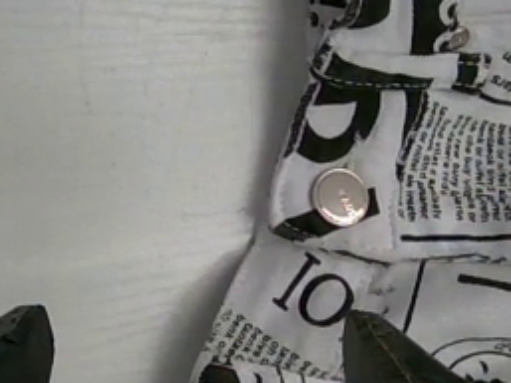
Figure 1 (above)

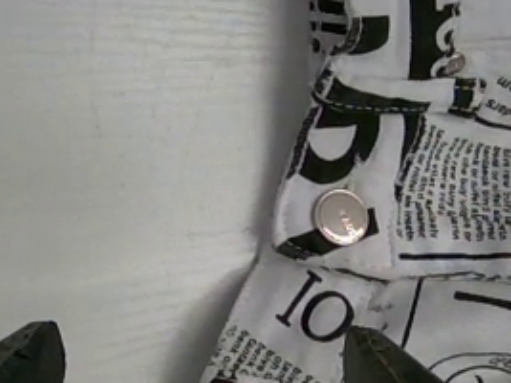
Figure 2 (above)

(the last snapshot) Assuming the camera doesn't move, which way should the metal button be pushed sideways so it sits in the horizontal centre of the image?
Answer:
Left
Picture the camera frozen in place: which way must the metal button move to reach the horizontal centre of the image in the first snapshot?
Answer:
Left
